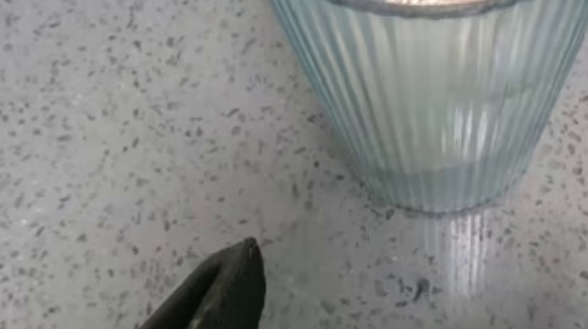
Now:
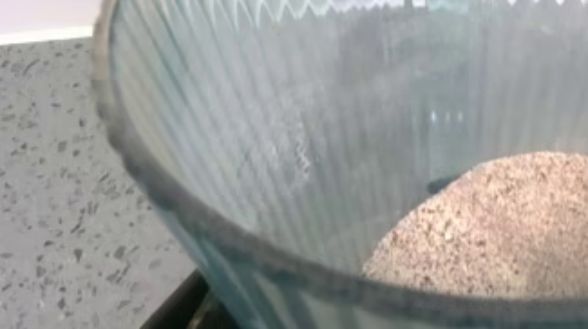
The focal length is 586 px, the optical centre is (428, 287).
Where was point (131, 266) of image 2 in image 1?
[182, 52]
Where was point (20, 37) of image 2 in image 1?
out of view
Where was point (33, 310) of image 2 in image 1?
[116, 89]
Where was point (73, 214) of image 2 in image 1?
[125, 11]
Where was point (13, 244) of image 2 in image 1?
[85, 40]
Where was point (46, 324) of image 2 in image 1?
[129, 99]
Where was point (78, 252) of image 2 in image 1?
[138, 42]
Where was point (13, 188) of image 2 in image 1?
out of view
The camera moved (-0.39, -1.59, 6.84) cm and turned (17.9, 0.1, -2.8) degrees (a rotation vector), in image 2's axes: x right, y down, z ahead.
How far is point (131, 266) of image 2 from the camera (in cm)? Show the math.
Same point in image 1: (182, 52)
Lens distortion: small
With the camera's turn undone = (182, 52) rotated by (-17.9, -0.1, 2.8) degrees = (205, 236)
Shift in x = 205 - 131 = 74 px
Pixels from centre = 205 - 428 = -223 px
Depth = (focal length × move right - pixels from centre × move ahead) / shift = (586 × (-0.39) - (-223) × 6.84) / 74 = (-228.54 - (-1525.32)) / 74 = 1296.78 / 74 = 17.5 cm
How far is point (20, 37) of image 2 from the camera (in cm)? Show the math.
Same point in image 1: out of view, so can't triangulate
Estimated depth ≈ 23.6 cm
